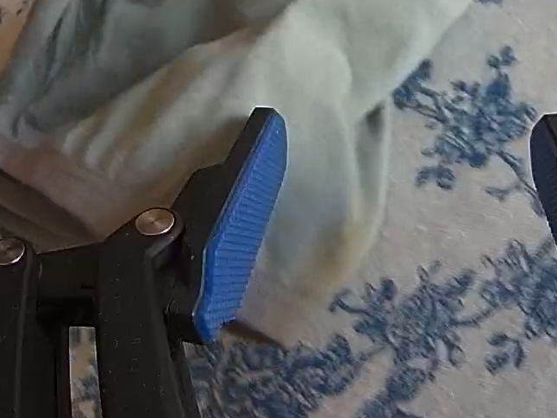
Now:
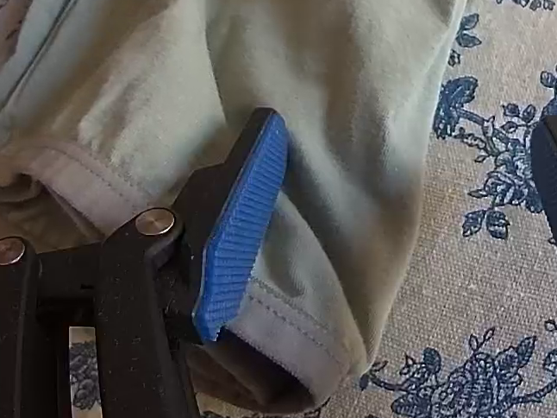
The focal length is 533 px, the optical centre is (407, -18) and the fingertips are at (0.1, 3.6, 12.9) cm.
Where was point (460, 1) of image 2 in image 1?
[427, 2]
